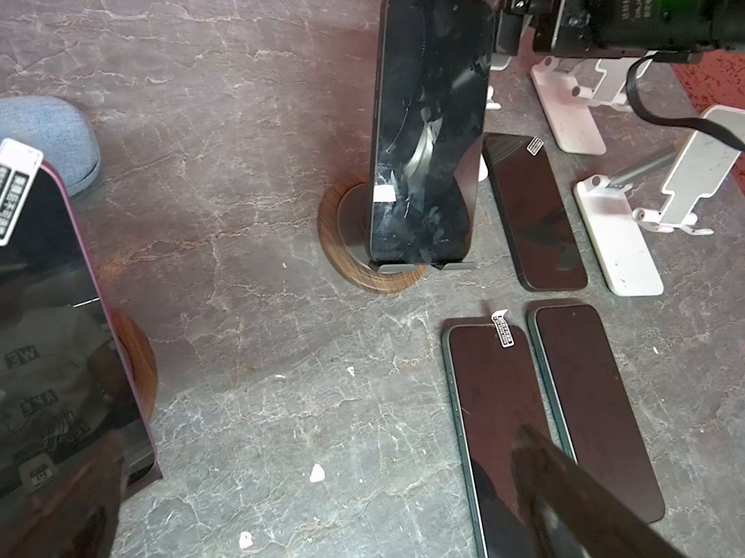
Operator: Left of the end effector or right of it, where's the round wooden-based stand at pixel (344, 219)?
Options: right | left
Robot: right
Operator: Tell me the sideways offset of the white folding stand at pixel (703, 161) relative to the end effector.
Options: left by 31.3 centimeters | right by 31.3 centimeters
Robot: right by 31.3 centimeters
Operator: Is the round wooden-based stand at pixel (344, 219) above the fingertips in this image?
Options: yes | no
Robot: yes
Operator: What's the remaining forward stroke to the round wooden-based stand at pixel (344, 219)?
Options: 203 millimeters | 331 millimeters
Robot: 203 millimeters
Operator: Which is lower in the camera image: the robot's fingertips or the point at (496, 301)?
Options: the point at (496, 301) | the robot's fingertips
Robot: the robot's fingertips
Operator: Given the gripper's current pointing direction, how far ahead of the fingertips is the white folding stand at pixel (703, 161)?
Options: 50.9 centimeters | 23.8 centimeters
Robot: 23.8 centimeters
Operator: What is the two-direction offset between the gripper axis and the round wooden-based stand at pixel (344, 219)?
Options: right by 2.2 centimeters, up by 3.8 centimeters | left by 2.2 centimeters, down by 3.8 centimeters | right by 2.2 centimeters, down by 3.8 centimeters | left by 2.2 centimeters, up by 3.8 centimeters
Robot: right by 2.2 centimeters, down by 3.8 centimeters
